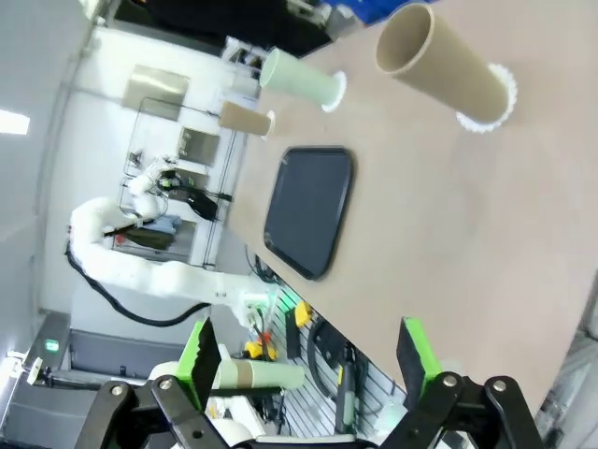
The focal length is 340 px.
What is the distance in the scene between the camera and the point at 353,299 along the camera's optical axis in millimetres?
543

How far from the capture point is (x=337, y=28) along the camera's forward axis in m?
2.616

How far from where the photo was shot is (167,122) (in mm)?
3864

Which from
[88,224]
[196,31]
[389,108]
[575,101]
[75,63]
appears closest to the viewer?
[575,101]

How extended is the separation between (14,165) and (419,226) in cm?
358.3

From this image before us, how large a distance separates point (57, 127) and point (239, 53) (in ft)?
7.791

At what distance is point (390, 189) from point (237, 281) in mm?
749

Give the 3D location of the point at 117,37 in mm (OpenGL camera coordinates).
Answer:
(-2390, 2498, -3375)

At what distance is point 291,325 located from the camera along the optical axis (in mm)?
978

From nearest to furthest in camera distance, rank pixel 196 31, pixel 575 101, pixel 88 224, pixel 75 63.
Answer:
pixel 575 101, pixel 88 224, pixel 196 31, pixel 75 63

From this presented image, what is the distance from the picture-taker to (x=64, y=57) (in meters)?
2.736

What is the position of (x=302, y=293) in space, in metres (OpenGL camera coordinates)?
(-0.003, -0.124, -0.694)

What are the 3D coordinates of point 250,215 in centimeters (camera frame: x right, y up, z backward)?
(-16.5, 5.4, -104.7)

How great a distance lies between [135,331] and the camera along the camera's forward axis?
413.4 centimetres

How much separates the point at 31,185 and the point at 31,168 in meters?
0.211

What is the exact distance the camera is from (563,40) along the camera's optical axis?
25.7cm

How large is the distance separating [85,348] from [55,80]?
143.64 inches

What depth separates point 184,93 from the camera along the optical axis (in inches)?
152.97

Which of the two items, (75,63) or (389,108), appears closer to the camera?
(389,108)

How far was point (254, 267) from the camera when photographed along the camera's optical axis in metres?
1.205

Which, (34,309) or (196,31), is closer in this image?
(196,31)

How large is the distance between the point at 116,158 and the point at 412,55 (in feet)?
13.782

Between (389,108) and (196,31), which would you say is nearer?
(389,108)
